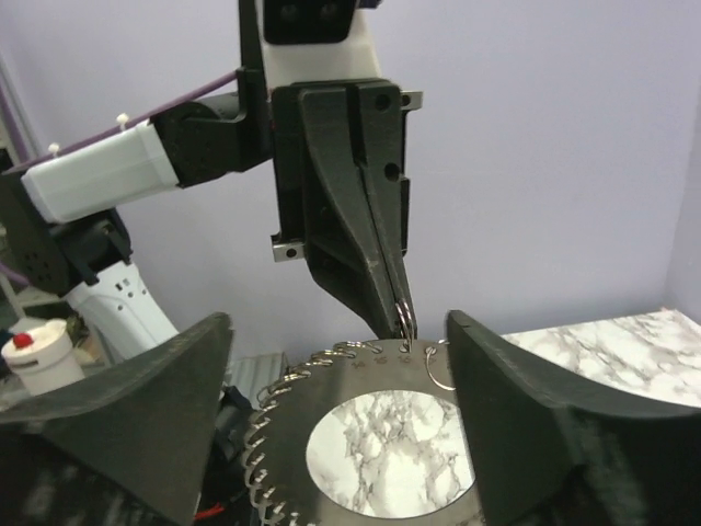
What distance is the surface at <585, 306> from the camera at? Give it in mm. Approximately 837 mm.
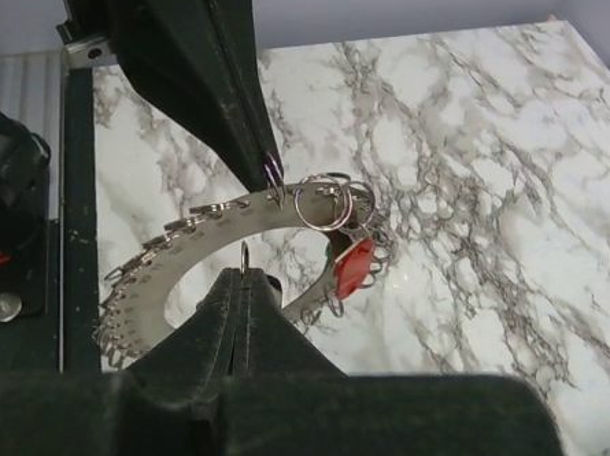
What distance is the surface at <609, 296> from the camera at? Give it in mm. Approximately 570 mm.
